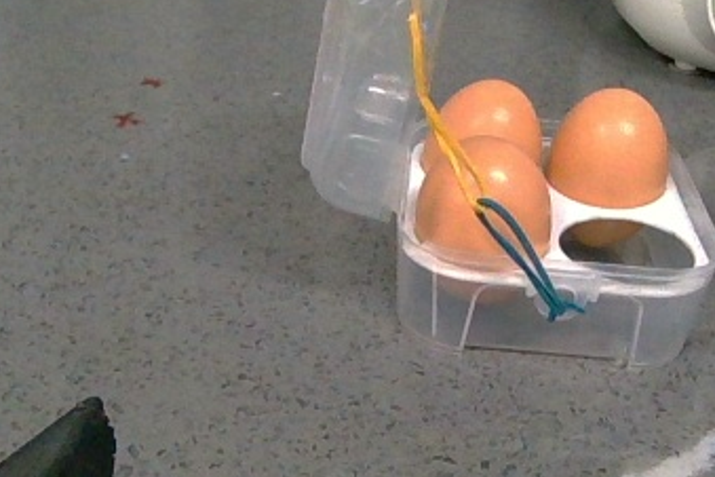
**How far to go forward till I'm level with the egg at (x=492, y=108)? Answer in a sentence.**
Depth-wise, along the approach, the egg at (x=492, y=108) lies in front of the fingers by 192 millimeters.

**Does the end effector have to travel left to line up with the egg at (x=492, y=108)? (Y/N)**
N

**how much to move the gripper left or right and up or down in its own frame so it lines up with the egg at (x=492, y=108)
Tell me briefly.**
You'd move 29 millimeters right and 30 millimeters down.

